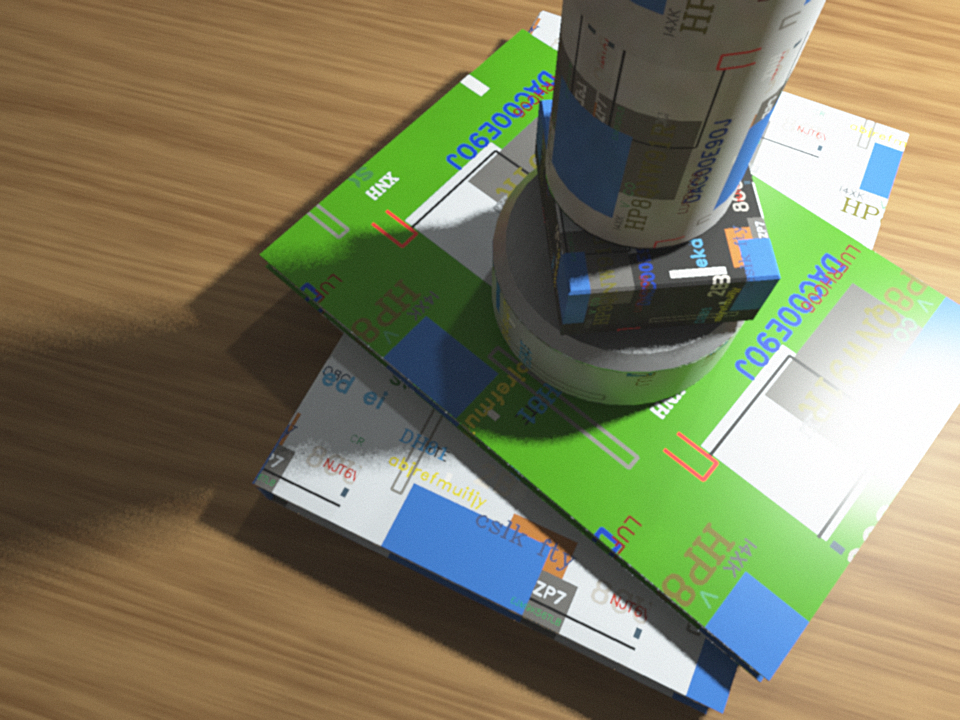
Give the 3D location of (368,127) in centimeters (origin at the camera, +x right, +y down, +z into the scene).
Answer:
(-4.9, -10.2, 35.2)

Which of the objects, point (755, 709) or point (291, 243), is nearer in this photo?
point (755, 709)

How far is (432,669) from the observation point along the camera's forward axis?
25.9 centimetres

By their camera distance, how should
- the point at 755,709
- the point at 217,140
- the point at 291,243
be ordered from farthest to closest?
1. the point at 217,140
2. the point at 291,243
3. the point at 755,709

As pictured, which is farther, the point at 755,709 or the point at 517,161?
the point at 517,161

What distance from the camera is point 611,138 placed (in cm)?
18.1

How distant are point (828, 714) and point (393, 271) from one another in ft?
0.670

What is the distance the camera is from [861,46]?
0.370 meters

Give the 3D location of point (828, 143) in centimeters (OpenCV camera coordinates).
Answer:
(14.0, -8.7, 32.1)

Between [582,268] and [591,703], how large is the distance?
13.9 cm

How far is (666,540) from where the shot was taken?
9.70 inches

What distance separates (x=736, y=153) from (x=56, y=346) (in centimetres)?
25.8

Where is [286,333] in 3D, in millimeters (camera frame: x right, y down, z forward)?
(-75, -10, 310)

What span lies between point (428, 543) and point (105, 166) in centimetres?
22.1

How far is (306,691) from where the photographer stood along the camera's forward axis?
0.841 ft

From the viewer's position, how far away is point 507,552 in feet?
0.834

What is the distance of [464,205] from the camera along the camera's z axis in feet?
0.980

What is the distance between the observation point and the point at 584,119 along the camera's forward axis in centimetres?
18.3

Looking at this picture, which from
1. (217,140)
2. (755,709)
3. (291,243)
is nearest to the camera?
(755,709)

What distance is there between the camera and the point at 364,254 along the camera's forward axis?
0.290m

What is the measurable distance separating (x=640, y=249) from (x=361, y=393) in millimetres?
111

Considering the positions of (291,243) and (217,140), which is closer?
(291,243)

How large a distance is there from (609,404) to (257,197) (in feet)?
0.578
